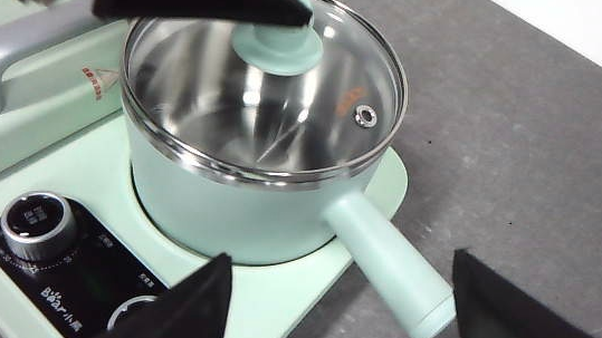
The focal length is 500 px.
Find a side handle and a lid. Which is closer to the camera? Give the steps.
Side handle: at (418, 295), depth ≈ 24.1 cm
Lid: at (286, 124), depth ≈ 26.9 cm
Depths: 24.1 < 26.9
Answer: side handle
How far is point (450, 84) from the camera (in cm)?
55.0
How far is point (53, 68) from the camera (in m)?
0.306
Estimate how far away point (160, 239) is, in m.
0.297
